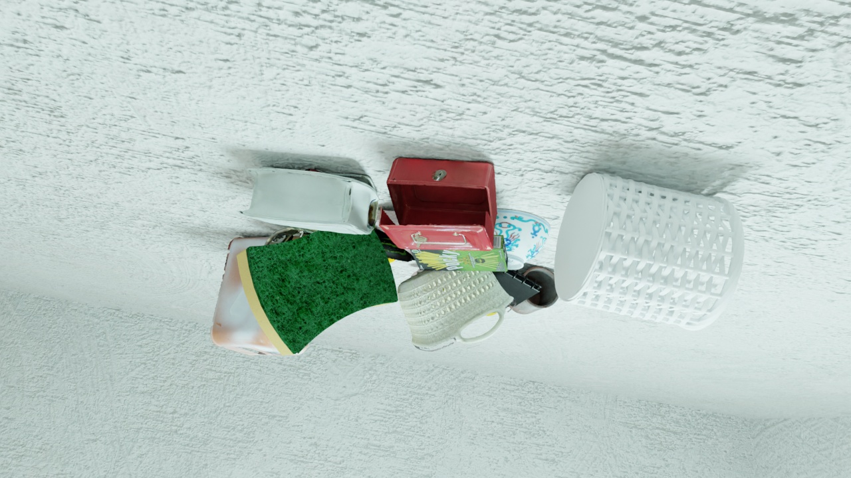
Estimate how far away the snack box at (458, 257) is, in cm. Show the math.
Edge pixels: (413, 258), (506, 253)
Actual size across the line of sight ≈ 15.0 cm
Size in pixels = √((506 − 413)² + (258 − 253)²) = 93 px
Focal length ≈ 610 px
Depth = focal length × actual size ÷ size in pixels = 610 × 15.0 ÷ 93 = 98.4 cm
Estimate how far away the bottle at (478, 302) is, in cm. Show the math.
Edge pixels: (456, 303), (507, 305)
Actual size across the line of sight ≈ 12.7 cm
Size in pixels = √((507 − 456)² + (305 − 303)²) = 51 px
Depth = focal length × actual size ÷ size in pixels = 610 × 12.7 ÷ 51 = 151.9 cm
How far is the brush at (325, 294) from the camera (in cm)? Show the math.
Edge pixels: (250, 306), (386, 257)
Actual size across the line of sight ≈ 26.0 cm
Size in pixels = √((386 − 250)² + (306 − 257)²) = 145 px
Depth = focal length × actual size ÷ size in pixels = 610 × 26.0 ÷ 145 = 109.4 cm
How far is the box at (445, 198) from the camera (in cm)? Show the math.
Edge pixels: (381, 215), (496, 215)
Actual size across the line of sight ≈ 17.2 cm
Size in pixels = 496 − 381 = 115 px
Depth = focal length × actual size ÷ size in pixels = 610 × 17.2 ÷ 115 = 91.2 cm
